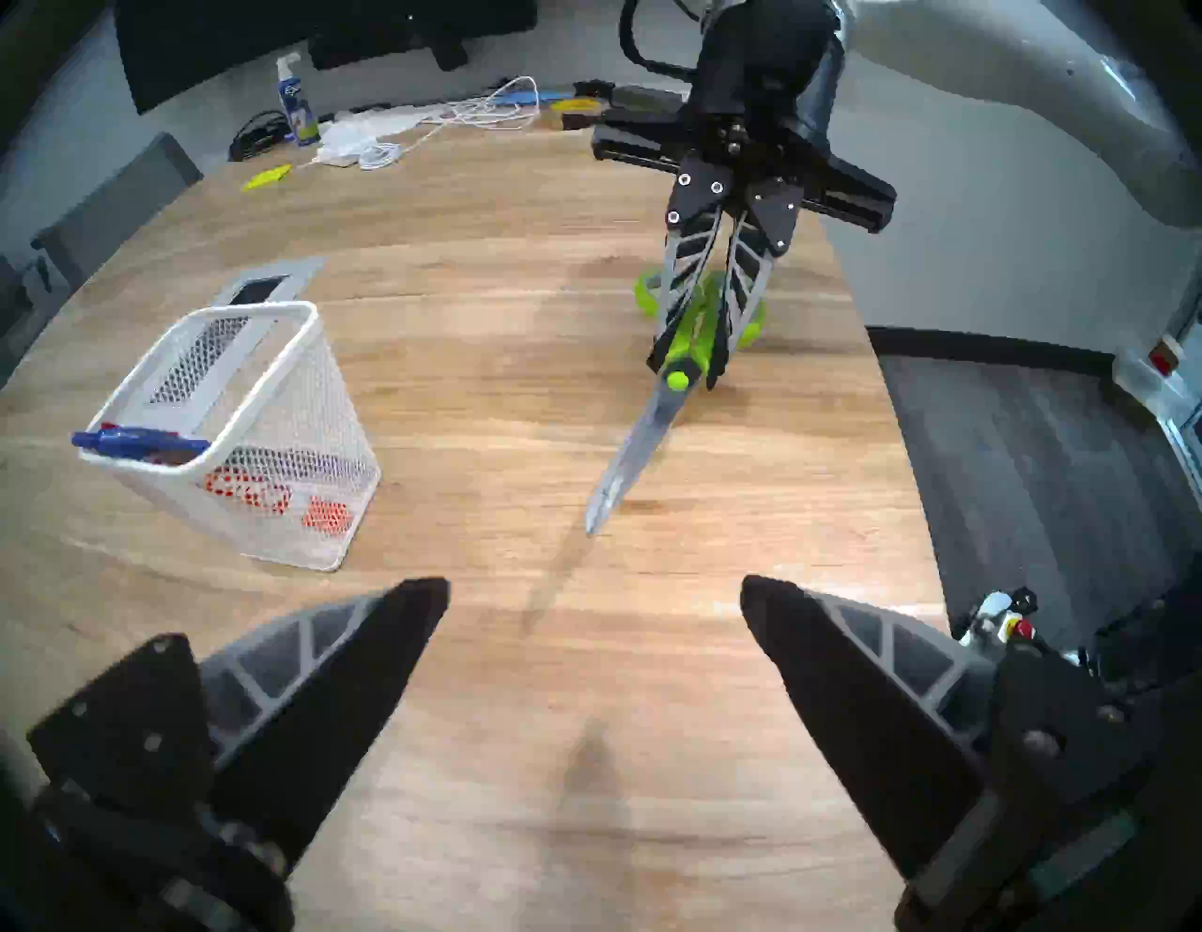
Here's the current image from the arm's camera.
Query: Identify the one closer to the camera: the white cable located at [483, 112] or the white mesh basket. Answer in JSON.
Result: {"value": "white mesh basket"}
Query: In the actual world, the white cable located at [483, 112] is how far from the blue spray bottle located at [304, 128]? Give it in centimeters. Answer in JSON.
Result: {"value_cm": 38.8}
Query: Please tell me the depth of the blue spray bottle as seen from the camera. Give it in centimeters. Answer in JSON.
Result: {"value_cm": 78.0}
